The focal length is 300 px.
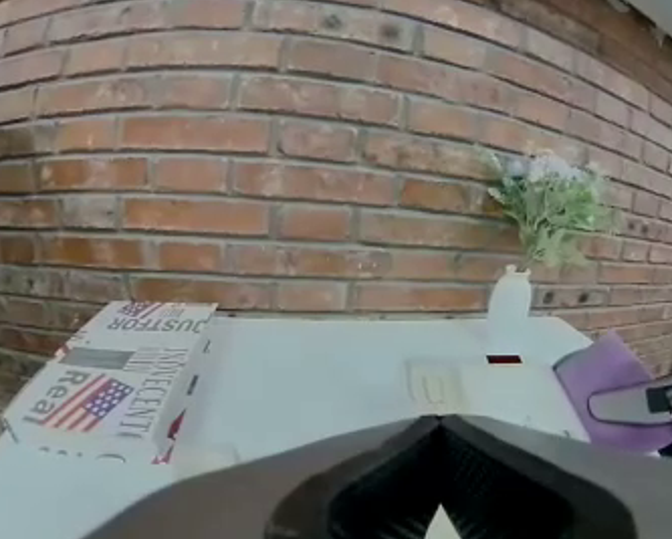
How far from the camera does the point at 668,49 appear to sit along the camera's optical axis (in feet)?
1.102

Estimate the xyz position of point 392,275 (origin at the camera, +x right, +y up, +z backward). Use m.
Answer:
(0.091, -0.010, -0.494)

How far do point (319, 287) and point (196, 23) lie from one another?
43.8cm

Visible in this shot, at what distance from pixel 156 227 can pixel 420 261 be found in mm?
417

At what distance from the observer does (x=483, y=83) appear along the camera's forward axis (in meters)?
0.401

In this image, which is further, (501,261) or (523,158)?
(501,261)

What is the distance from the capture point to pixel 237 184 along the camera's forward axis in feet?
1.470

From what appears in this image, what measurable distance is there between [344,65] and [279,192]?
0.673 ft

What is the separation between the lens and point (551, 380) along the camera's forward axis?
9.34 inches

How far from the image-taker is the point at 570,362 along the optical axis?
218mm

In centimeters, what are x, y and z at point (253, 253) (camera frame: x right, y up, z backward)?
(-12.6, 2.4, -47.9)

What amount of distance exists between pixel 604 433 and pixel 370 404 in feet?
0.774

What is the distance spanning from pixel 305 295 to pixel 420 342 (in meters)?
0.196

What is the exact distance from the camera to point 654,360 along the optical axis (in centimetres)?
61.6

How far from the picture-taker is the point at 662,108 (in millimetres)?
385

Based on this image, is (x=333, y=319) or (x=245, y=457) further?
(x=333, y=319)

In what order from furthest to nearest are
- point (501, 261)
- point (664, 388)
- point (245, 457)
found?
point (501, 261) → point (245, 457) → point (664, 388)

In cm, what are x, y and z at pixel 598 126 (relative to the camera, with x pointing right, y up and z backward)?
(48.7, 29.1, -41.1)

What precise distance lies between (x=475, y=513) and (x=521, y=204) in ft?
1.444

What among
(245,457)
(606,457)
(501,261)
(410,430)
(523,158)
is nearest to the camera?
(606,457)

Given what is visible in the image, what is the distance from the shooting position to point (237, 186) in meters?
0.449

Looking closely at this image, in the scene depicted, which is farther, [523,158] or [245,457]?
[523,158]

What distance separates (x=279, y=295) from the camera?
0.500 metres
